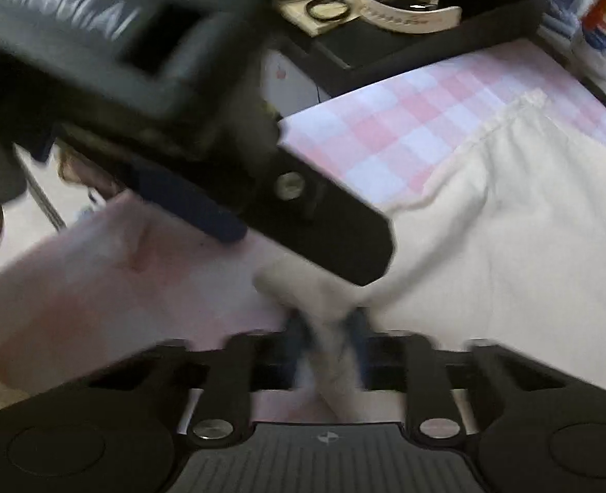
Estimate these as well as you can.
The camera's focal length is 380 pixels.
Looking at this photo, is the spot at (140, 212) farther from the camera than the spot at (489, 203)?
Answer:
No
Looking at this photo, is the spot at (209, 252) farther from the camera than the spot at (295, 418)?
Answer:
Yes
Looking at this photo, is the spot at (525, 386) farther from the camera than the spot at (66, 325)?
Answer:
No
How distant is the spot at (525, 386) from the spot at (295, 418)?
Answer:
105 millimeters
